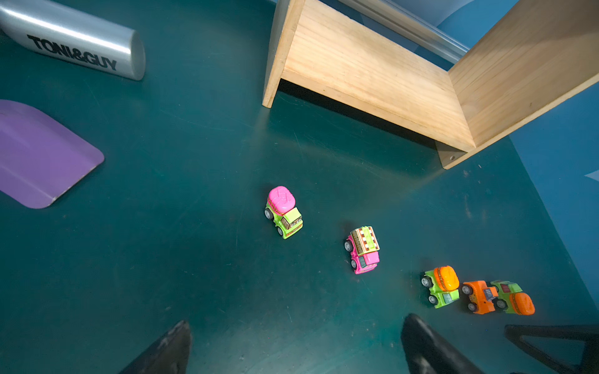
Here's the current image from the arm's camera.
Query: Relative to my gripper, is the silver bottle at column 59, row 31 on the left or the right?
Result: Left, no doubt.
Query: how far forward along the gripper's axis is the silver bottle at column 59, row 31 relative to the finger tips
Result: I'd say 7.4 in.
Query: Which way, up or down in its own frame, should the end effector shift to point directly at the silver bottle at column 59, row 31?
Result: Shift up.
